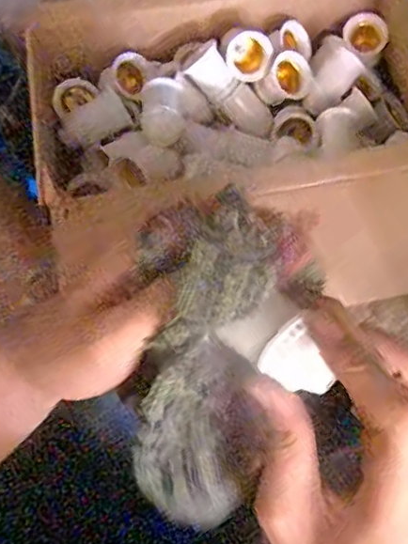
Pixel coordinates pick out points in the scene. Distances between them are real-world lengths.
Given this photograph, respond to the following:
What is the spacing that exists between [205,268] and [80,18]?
377mm

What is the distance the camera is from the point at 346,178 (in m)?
0.408

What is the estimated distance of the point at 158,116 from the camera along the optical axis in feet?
1.627

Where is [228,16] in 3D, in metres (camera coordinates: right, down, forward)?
(0.024, -0.234, 0.512)

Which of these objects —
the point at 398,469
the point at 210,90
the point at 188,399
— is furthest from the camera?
the point at 210,90

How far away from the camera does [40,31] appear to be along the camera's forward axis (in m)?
0.500

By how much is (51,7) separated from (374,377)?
43.6cm

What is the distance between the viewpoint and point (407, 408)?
0.200 meters

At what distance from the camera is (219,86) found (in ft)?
1.611

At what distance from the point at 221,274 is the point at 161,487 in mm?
127

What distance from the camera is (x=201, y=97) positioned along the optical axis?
0.497 m

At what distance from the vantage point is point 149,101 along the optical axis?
0.494 metres

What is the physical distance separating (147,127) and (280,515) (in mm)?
353

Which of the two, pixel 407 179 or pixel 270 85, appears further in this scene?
pixel 270 85

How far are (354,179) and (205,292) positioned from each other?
0.237 m

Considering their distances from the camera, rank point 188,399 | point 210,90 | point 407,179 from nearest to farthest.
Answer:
1. point 188,399
2. point 407,179
3. point 210,90

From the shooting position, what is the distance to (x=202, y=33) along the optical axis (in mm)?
522

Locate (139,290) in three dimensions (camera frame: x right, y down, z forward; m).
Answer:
(-0.026, 0.008, 0.243)

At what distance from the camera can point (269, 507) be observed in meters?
0.241

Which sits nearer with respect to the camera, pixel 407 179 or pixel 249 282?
pixel 249 282

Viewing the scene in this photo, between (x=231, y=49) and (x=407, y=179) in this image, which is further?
(x=231, y=49)

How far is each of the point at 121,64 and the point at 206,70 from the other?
0.265 ft

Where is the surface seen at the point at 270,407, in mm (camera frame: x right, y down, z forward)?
(28, 56, 233)
